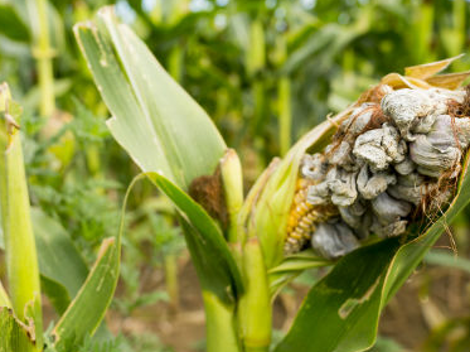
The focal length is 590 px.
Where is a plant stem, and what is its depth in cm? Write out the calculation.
Pixel: (15, 212)
Endpoints: (3, 83), (38, 348)
Size in pixels = √((38 - 3)² + (348 - 83)²) = 267 px
Physical size ≈ 15.2 cm
Distance = focal length × physical size / size in pixels = 590 × 15.2 / 267 = 33.6 cm
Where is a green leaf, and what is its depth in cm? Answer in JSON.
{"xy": [395, 260], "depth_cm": 32.3}
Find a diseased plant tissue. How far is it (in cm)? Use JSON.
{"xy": [388, 162], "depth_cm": 29.4}
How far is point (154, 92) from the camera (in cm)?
41.7
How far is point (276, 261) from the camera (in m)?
0.373
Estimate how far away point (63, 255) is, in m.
0.435
